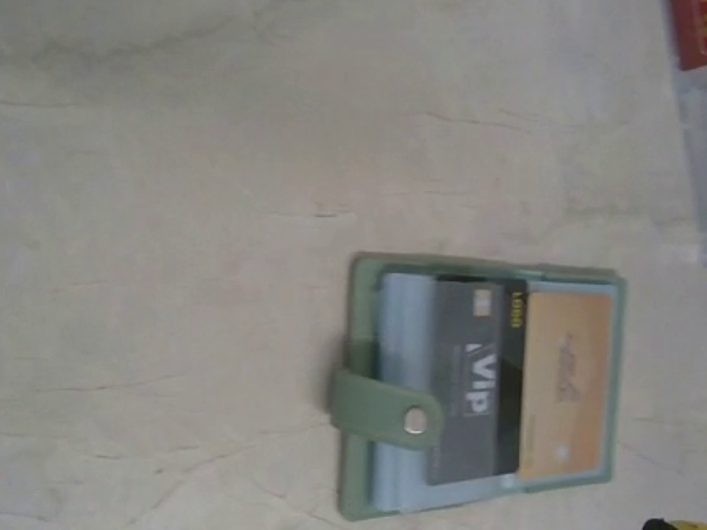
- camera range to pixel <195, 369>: 22.1 cm
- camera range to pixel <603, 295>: 32.5 cm
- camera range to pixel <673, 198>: 36.2 cm
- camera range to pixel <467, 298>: 27.1 cm
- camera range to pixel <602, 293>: 32.4 cm
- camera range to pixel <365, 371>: 25.2 cm
